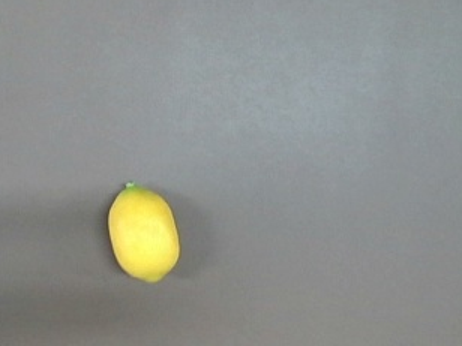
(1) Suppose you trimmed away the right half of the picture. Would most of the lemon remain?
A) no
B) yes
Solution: B
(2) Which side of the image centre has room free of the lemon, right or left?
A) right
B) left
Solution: A
